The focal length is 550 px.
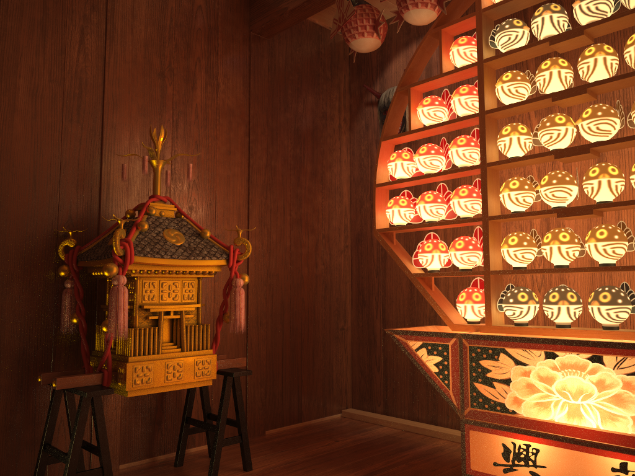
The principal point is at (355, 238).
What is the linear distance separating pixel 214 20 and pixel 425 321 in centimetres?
206

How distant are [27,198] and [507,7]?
84.5 inches

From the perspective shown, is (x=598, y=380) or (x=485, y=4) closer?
(x=598, y=380)

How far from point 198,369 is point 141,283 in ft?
1.37

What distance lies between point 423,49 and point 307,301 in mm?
1608

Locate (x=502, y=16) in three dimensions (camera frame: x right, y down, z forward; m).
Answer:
(0.63, -0.95, 2.34)

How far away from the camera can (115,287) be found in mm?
1951

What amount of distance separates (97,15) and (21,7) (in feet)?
1.04

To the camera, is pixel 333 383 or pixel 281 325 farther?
pixel 333 383

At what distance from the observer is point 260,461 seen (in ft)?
8.39

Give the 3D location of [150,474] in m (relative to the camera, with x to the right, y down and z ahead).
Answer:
(-0.89, 1.03, 2.39)

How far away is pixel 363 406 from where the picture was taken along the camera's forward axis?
11.4ft

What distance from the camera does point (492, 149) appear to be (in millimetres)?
2288

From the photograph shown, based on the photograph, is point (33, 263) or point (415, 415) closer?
point (33, 263)

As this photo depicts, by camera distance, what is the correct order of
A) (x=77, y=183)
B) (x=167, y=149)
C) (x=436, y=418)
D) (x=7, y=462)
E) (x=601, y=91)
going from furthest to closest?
1. (x=436, y=418)
2. (x=167, y=149)
3. (x=77, y=183)
4. (x=7, y=462)
5. (x=601, y=91)

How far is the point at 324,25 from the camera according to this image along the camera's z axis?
3600 mm

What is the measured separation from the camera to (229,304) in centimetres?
294

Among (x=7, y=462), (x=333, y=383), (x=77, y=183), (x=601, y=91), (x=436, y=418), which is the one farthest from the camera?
(x=333, y=383)

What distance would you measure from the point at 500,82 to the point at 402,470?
1.70 meters

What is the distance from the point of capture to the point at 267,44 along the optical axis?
3.25m

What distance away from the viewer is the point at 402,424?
10.2 ft

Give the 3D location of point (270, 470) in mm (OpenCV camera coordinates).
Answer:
(-379, 1029, 2423)

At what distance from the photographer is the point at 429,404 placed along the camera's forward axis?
3.13 metres
